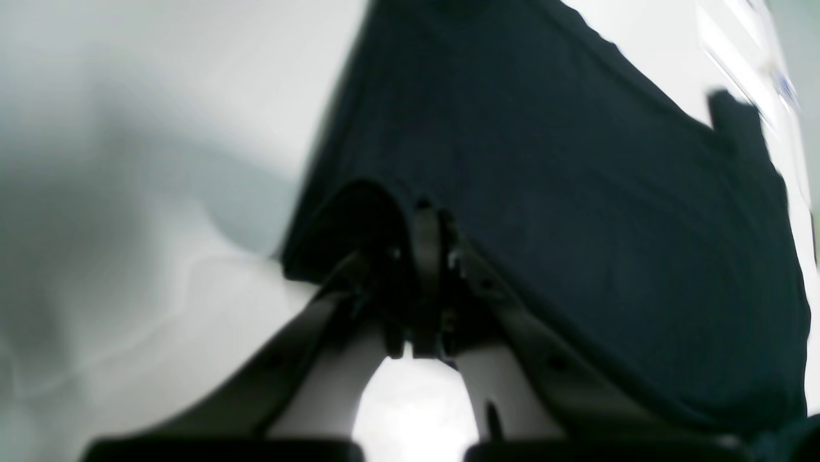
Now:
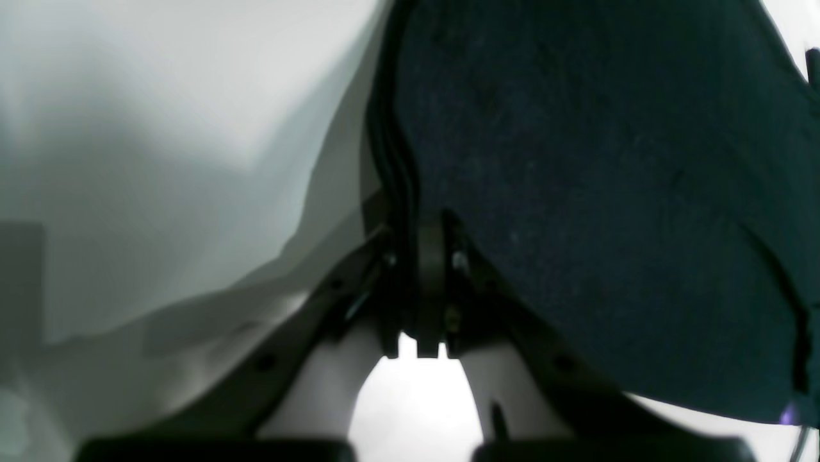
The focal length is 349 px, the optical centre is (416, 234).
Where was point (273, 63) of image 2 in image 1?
[241, 139]
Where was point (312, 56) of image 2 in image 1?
[266, 135]
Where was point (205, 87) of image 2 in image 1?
[199, 154]
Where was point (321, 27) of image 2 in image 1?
[273, 119]
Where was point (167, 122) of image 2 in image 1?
[174, 173]
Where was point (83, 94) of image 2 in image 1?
[128, 158]
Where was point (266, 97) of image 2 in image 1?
[236, 158]
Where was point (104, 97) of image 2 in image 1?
[139, 159]
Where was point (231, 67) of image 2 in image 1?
[215, 142]
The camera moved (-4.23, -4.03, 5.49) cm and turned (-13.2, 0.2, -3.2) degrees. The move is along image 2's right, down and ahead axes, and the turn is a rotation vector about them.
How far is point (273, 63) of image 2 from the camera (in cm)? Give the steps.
In image 1: (241, 139)
Lens distortion: small
Without the rotation = (241, 139) rotated by (13.2, -0.2, 3.2) degrees = (230, 34)
Disparity in x = 230 − 273 = -43 px
Pixels from centre = 230 − 416 = -186 px
Depth = (focal length × move right − pixels from centre × move ahead) ÷ disparity = (349 × (-4.23) − (-186) × 5.49) ÷ (-43) = (-1476.27 − (-1021.14)) ÷ (-43) = -455.13 ÷ (-43) = 10.6 cm
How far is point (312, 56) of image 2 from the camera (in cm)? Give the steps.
In image 1: (266, 135)
Lens distortion: small
Without the rotation = (266, 135) rotated by (13.2, -0.2, 3.2) degrees = (258, 30)
Disparity in x = 258 − 312 = -54 px
Pixels from centre = 258 − 416 = -158 px
Depth = (focal length × move right − pixels from centre × move ahead) ÷ disparity = (349 × (-4.23) − (-158) × 5.49) ÷ (-54) = (-1476.27 − (-867.42)) ÷ (-54) = -608.85 ÷ (-54) = 11.3 cm
